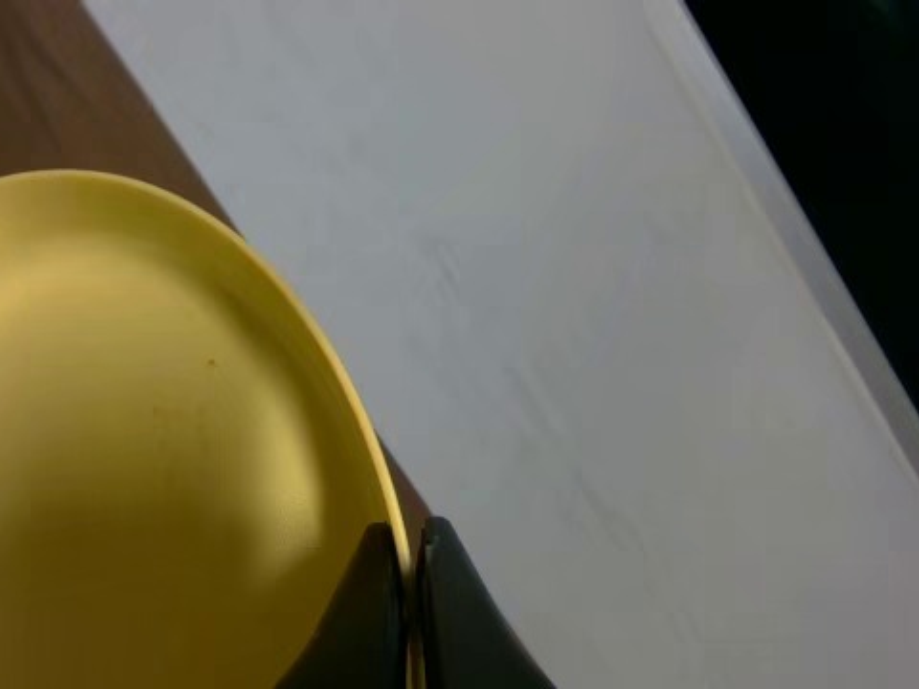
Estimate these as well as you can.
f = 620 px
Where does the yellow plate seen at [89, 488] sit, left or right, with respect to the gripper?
From what I can see, left.
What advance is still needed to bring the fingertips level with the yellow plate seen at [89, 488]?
3.5 centimeters along the approach axis.
